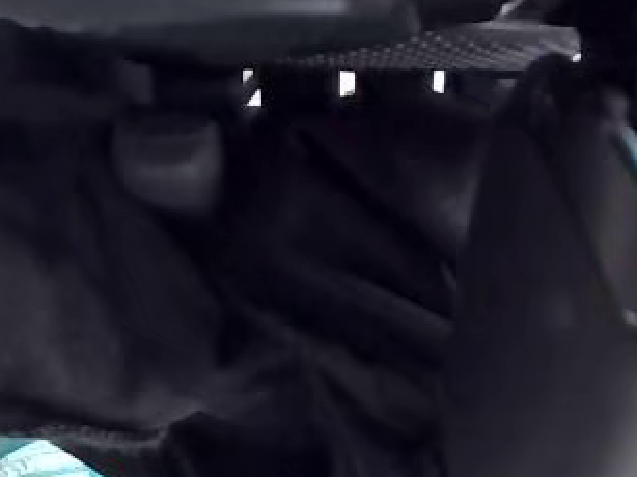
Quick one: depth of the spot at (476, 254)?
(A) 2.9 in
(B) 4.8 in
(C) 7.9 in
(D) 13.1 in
A
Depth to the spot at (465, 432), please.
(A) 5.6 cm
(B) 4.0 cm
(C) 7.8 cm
C
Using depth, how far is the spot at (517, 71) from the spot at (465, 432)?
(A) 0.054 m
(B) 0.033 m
A
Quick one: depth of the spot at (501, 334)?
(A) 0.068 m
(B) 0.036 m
A
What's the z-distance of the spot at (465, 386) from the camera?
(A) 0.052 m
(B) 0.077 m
B
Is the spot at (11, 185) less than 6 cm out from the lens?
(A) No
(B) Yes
A
